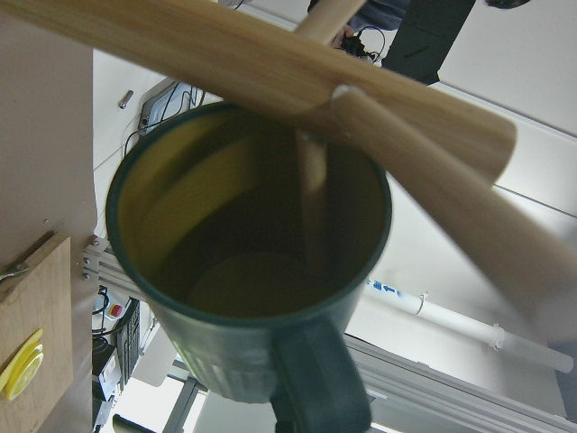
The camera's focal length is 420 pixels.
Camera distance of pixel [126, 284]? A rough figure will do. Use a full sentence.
The distance from the camera to pixel [126, 284] is 58 cm.

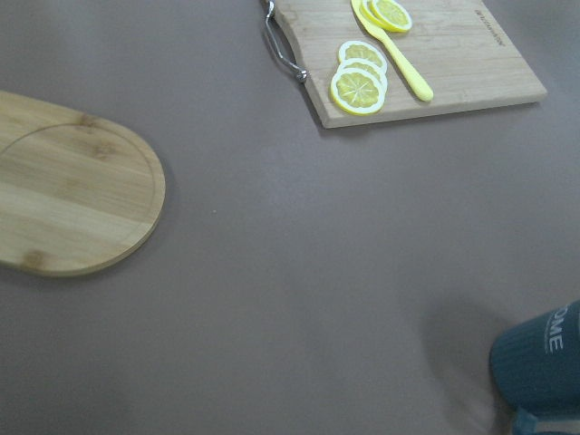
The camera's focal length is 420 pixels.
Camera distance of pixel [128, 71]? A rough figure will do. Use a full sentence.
The distance from the camera to pixel [128, 71] is 40 cm.

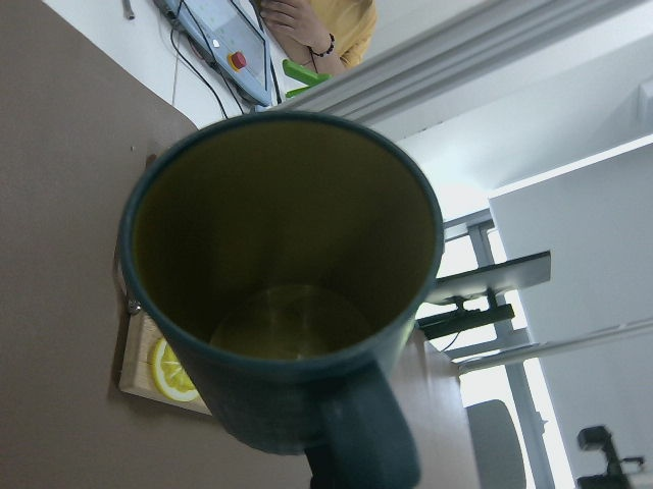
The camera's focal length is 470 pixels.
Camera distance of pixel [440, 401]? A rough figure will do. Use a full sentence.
The distance from the camera to pixel [440, 401] is 119 cm.

